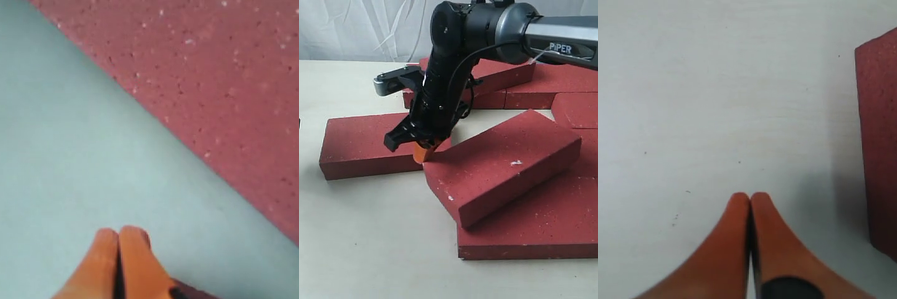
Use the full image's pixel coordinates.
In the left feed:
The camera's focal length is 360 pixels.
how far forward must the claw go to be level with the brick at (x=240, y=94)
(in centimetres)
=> Approx. 3.1 centimeters
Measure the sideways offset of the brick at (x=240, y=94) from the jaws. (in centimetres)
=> Right: 4.5 centimeters
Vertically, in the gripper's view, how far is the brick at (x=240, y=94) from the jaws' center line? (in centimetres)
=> Up: 4.8 centimeters
